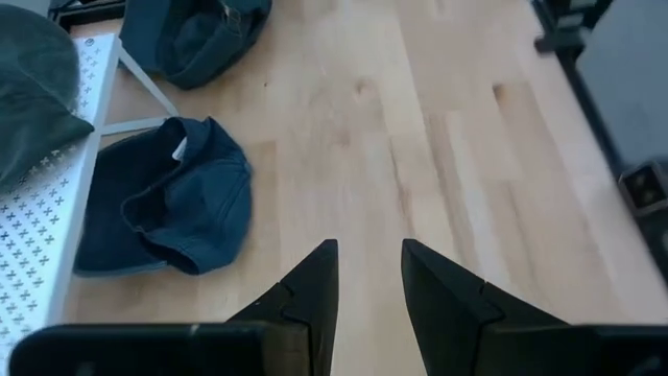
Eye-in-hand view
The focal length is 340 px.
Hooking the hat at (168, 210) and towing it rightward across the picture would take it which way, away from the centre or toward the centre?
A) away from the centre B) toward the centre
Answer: B
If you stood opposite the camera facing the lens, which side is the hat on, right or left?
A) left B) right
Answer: B
